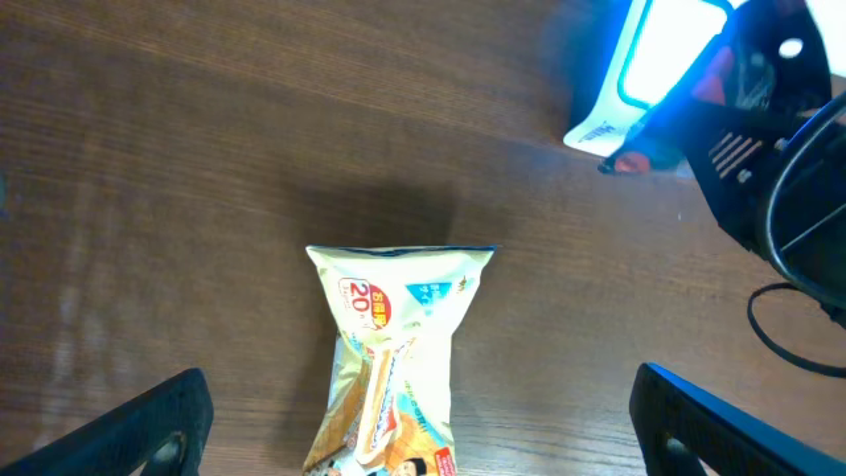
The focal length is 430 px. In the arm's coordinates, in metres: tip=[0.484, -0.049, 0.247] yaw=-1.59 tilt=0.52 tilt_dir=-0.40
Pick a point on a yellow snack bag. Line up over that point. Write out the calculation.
Yellow snack bag: pixel (401, 290)
Spot straight below the gripper: (363, 298)
Offset right in the image ≈ 0.025 m
Offset up in the image ≈ 0.004 m
Image right, in the arm's axes = (cos(yaw), sin(yaw)) = (cos(-1.59), sin(-1.59)) = (-0.019, -1.000)
Image up, in the arm's axes = (-sin(yaw), cos(yaw)) = (1.000, -0.019)
Move = offset right × image right + offset up × image up = 0.025 × (-0.019, -1.000) + 0.004 × (1.000, -0.019) = (0.004, -0.025) m
Goal = tip + move = (0.484, -0.049) + (0.004, -0.025) = (0.488, -0.074) m
Length of the move = √(0.004² + (-0.025)²) = 0.025 m
Already lined up (within 0.02 m)? 0.025 ≥ 0.02, so no
